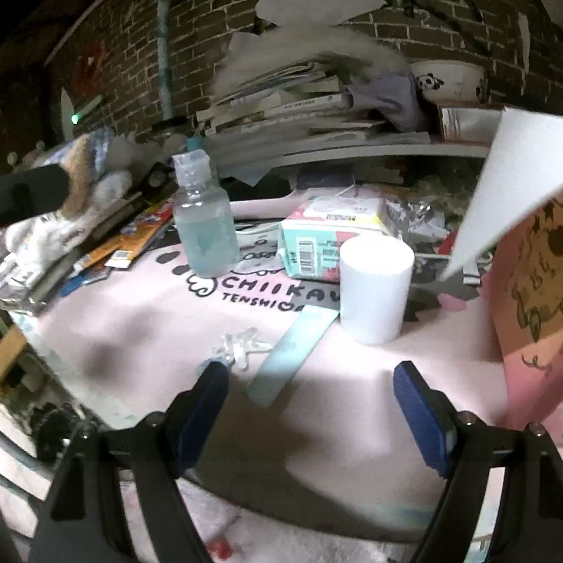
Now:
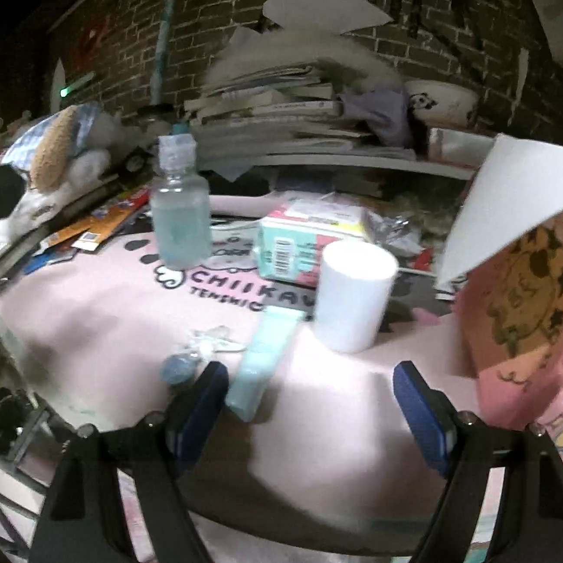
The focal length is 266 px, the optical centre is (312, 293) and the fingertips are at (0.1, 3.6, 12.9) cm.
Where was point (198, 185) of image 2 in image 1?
[218, 197]
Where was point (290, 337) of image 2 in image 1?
[317, 333]
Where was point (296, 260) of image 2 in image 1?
[320, 258]
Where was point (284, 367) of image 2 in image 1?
[311, 363]
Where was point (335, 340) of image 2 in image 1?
[360, 334]
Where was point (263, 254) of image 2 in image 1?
[288, 255]
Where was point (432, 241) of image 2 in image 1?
[456, 224]
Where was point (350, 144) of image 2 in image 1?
[364, 135]
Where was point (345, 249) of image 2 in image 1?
[361, 245]
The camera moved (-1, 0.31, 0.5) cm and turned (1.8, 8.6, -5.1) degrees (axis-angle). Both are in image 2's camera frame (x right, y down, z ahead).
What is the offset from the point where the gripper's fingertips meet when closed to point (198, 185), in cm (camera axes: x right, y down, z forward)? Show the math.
Same point in image 1: (218, 197)
Lens distortion: too large to triangulate
Depth: about 17.2 cm
Right of the camera: about -8.3 cm
Down from the camera: about -7.9 cm
From the fingertips = (right, down, depth) - fingertips = (-8.3, -7.9, 17.2) - (0.1, 3.6, 12.9) = (-8.4, -11.5, 4.3) cm
Would the fingertips close on that exact spot? no
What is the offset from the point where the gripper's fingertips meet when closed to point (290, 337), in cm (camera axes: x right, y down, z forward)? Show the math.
Same point in image 1: (317, 333)
Lens distortion: small
Without the rotation = (317, 333) rotated by (-1.8, -8.6, 5.1) degrees = (273, 341)
Shift in x = 273 - 290 = -17 px
Pixels from centre = 273 - 312 = -39 px
Depth = (focal length * move right - pixels from centre * move ahead) / shift = (266 * (-1) - (-39) * 0.5) / (-17) = (-266 - (-19.5)) / (-17) = -246.5 / (-17) = 14.5 cm
Right of the camera = (x - centre x) * depth / focal length = (290 - 312) * 14.5 / 266 = -1.2 cm
Down from the camera = (y - centre y) * depth / focal length = (337 - 293) * 14.5 / 266 = 2.4 cm
From the fingertips = (right, down, depth) - fingertips = (-1.2, 2.4, 14.5) - (0.1, 3.6, 12.9) = (-1.3, -1.2, 1.6) cm
Would the fingertips close on that exact spot? no
